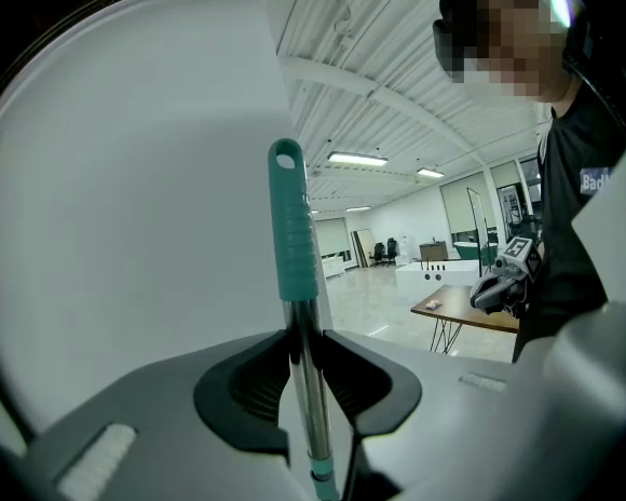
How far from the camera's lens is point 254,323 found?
6.94 inches

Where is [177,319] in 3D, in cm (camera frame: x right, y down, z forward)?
(-15.2, 7.8, 14.1)

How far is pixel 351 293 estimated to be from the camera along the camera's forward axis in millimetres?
4042

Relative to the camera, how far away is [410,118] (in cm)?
183.9

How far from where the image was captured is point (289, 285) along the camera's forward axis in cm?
9.0

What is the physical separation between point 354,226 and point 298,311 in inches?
233.47

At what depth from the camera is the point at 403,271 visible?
3.001 metres

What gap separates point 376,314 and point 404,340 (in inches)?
34.63

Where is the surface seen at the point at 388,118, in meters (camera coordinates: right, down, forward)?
(1.089, -1.883, 1.857)

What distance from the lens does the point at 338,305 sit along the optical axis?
3.411 metres

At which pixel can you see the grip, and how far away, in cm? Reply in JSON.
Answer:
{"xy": [291, 234], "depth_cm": 9.0}

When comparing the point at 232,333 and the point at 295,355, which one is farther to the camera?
the point at 232,333

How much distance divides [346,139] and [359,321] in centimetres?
296.1

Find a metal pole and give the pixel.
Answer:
(308, 403)

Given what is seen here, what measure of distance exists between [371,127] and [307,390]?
2915mm

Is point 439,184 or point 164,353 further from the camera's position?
point 439,184

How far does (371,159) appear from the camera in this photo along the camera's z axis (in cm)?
242.5

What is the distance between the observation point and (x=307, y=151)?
2471 mm

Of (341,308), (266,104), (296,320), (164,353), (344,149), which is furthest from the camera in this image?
(341,308)
